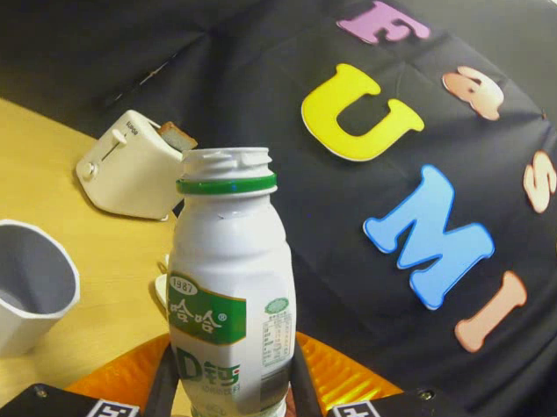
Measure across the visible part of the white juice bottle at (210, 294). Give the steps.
Physical size ≈ 5.2 cm
Opposite edges: (165, 294), (294, 294)
Size in the image = 294 - 165 = 129 px
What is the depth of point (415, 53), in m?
0.752
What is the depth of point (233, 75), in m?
1.001
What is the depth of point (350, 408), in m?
0.068
